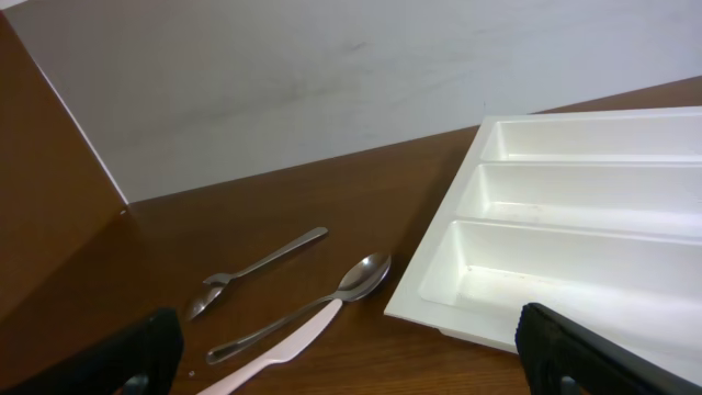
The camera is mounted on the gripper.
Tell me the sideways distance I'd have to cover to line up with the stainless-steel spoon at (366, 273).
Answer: 1.4 cm to the right
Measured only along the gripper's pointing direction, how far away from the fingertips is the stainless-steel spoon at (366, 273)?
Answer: 20.9 cm
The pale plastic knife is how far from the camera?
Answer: 30.3 cm
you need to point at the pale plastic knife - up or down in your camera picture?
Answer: down
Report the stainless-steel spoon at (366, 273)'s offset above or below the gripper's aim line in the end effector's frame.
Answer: 14.7 cm down
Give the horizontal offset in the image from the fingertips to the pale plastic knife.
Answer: 5.5 cm to the left
